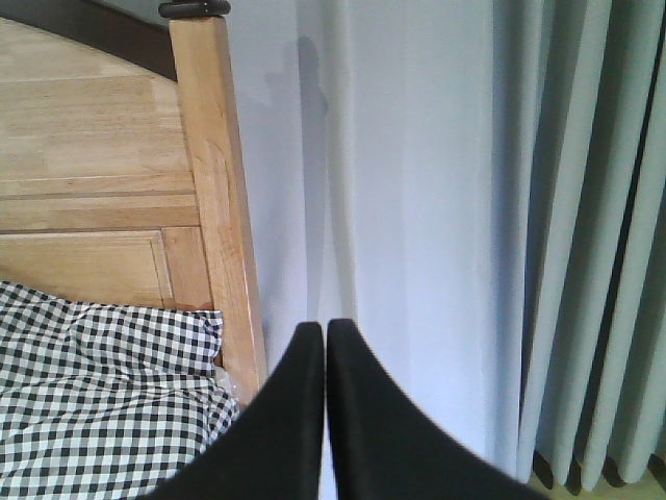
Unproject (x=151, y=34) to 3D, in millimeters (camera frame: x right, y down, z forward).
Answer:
(-228, -256, 695)

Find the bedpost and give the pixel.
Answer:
(208, 155)

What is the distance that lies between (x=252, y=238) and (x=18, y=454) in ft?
1.354

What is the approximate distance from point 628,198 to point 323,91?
0.559 m

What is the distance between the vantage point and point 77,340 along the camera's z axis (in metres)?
0.781

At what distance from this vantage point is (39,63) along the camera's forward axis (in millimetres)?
717

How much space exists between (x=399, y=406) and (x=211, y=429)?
0.711m

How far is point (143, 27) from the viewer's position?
27.26 inches

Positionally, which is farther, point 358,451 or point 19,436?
point 19,436

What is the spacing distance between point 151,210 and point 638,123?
2.583 feet

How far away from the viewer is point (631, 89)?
0.841 meters

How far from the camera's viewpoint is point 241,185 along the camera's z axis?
2.551 feet

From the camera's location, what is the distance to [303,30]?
795mm

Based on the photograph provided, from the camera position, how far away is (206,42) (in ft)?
2.209

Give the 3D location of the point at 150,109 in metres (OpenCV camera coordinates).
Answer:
(-0.241, -0.164, 0.728)

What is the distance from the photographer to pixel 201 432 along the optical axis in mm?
670

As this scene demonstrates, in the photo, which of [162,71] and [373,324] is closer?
[162,71]
